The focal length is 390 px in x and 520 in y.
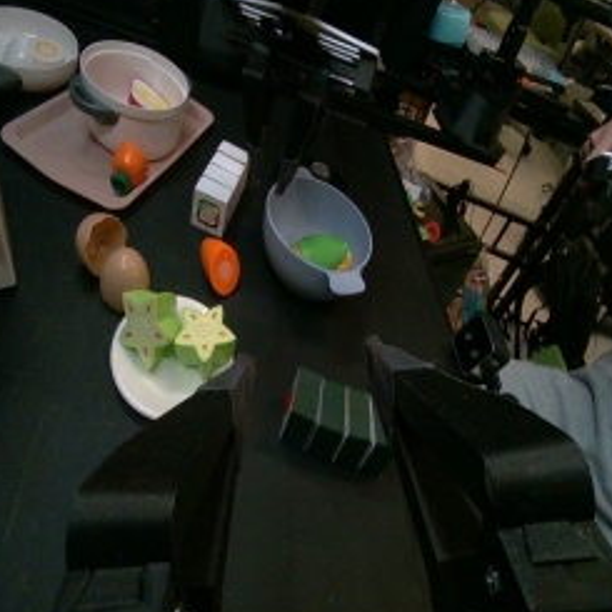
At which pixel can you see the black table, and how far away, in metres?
(58, 485), 0.283 metres

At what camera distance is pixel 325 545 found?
1.062ft

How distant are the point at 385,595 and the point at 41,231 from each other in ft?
1.354

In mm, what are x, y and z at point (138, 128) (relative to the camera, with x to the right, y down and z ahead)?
(-205, -163, 474)

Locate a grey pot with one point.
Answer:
[315, 236]

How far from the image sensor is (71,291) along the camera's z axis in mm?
367

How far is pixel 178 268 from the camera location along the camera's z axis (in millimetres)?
426

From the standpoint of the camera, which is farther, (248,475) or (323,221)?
(323,221)

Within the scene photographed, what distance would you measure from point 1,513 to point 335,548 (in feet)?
0.806

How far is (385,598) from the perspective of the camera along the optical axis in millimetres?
317

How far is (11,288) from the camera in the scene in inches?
13.72

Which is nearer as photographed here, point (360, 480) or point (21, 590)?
point (21, 590)

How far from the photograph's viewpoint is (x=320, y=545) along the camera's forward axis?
323mm

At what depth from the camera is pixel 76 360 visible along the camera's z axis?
0.334 metres

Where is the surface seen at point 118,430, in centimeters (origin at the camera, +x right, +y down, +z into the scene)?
(-15.3, 7.7, 31.7)

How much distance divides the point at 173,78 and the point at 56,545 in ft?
1.453

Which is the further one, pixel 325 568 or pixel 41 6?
pixel 41 6

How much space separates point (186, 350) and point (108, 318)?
3.40 inches

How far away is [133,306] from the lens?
33.4 cm
